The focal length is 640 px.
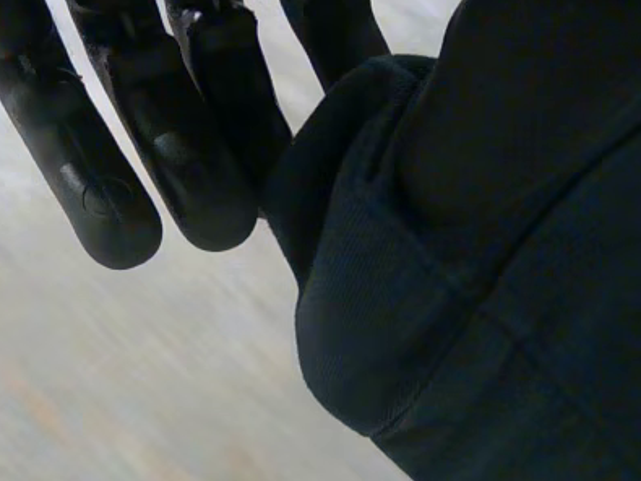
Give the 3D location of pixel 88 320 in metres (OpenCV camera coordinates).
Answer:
(-0.223, 0.077, 0.601)

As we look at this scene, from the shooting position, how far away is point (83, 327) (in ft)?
1.966

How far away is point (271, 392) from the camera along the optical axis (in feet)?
1.850

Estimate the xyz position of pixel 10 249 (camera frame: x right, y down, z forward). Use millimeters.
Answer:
(-314, 9, 631)

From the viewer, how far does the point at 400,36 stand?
25.61 inches

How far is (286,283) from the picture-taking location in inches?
23.30

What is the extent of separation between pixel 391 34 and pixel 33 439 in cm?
52.4

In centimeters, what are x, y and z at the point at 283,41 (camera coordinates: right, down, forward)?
(-3.9, -20.6, 66.4)

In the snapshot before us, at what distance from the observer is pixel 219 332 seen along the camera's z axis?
58.4 cm

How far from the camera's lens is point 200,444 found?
0.557 meters

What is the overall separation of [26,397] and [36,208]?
18.9 centimetres

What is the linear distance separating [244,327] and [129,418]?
13.4cm

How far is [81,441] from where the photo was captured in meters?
0.569

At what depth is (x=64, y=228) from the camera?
0.629 meters

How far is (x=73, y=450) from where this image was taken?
1.861 ft
